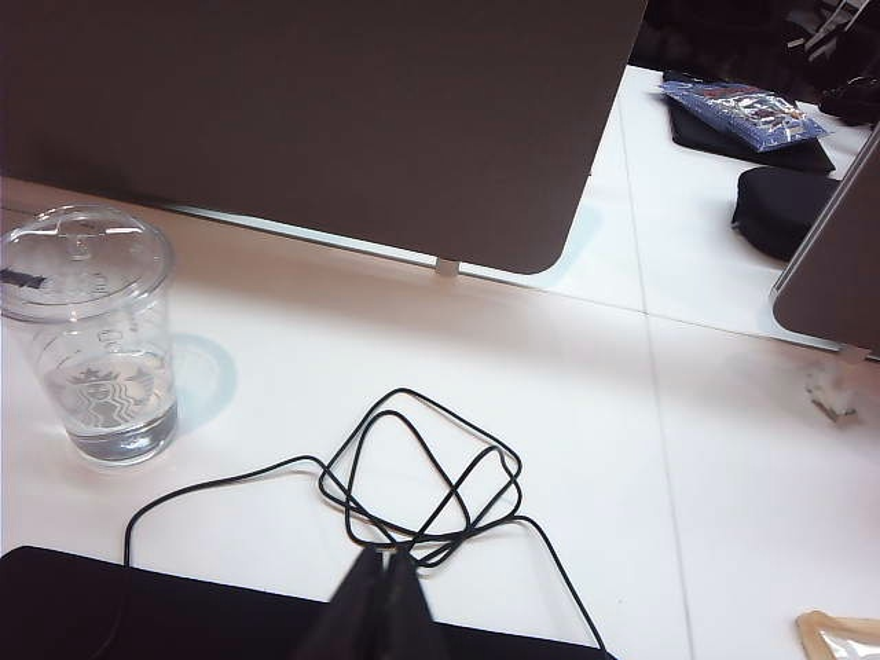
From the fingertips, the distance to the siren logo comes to 32.5 centimeters.
